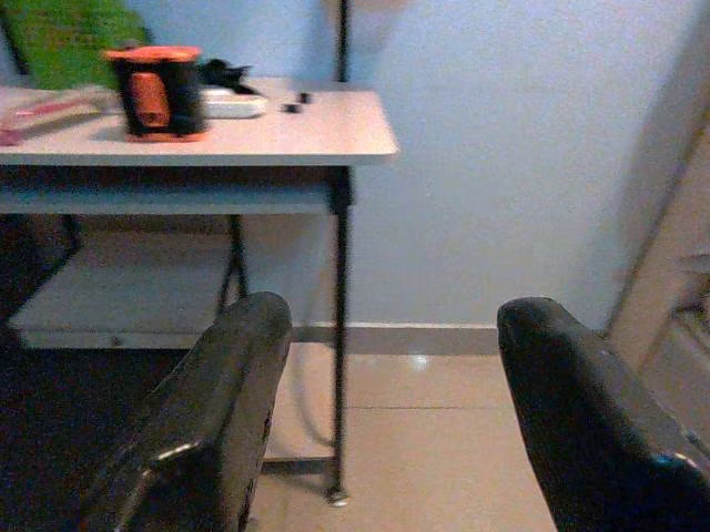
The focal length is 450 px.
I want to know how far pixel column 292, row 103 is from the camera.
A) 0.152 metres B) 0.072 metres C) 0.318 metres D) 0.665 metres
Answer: D)
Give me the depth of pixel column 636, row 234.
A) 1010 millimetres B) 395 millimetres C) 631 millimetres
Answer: A)
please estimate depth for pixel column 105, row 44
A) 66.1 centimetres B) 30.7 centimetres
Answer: A)
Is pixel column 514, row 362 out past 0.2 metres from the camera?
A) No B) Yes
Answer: A)
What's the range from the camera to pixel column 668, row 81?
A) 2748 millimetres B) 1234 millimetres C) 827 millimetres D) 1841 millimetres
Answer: C)
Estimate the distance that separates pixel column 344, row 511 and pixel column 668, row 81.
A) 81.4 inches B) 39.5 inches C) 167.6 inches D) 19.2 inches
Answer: B)
